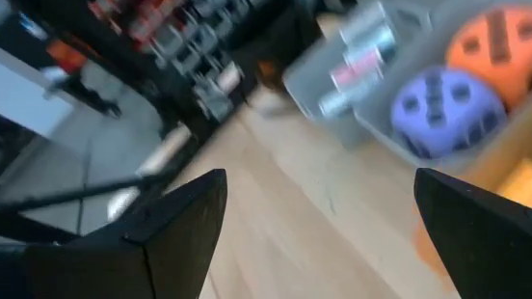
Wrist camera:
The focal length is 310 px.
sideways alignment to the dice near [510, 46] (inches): right by 7.4
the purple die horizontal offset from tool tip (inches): right by 5.2
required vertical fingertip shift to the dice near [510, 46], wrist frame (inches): up by 1.0
